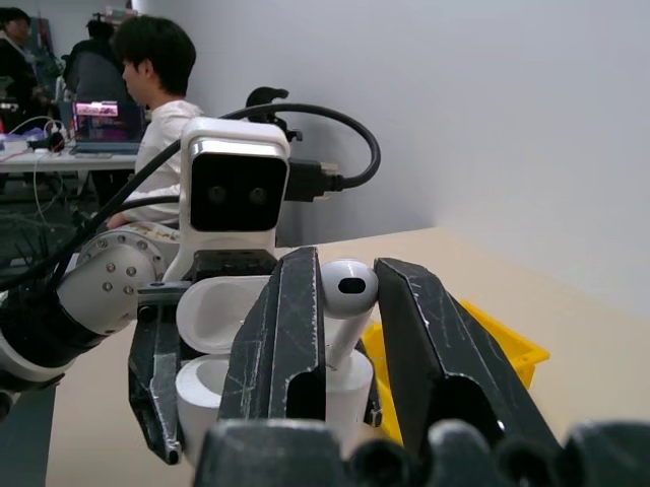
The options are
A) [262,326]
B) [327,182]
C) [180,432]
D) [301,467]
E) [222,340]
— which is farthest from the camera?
[327,182]

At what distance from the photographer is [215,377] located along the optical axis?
12.2cm

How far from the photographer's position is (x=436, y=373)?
0.061 metres

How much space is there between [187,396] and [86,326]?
17.9cm

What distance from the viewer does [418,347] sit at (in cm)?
6.7

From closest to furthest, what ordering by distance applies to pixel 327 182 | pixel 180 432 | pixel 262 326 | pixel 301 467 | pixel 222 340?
1. pixel 301 467
2. pixel 262 326
3. pixel 180 432
4. pixel 222 340
5. pixel 327 182

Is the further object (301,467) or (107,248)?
(107,248)

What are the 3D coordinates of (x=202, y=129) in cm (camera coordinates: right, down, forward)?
(-4.8, -4.6, 16.3)

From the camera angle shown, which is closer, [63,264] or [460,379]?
[460,379]

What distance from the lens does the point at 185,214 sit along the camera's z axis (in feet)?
0.580

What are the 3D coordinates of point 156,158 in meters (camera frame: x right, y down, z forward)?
(-0.093, -0.048, 0.226)

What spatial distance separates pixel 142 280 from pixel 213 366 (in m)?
0.141

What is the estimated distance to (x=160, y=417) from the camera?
4.29 inches

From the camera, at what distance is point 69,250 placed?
9.14 inches

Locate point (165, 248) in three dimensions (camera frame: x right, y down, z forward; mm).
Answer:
(-95, 3, 244)

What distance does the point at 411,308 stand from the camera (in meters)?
0.072

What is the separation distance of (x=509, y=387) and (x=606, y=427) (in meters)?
0.013

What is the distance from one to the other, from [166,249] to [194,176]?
0.098 m

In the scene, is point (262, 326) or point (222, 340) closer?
point (262, 326)

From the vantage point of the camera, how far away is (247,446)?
0.150ft

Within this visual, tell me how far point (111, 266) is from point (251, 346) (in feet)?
0.681

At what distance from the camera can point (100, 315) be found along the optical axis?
0.245m

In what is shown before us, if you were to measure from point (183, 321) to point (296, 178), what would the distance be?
0.285ft
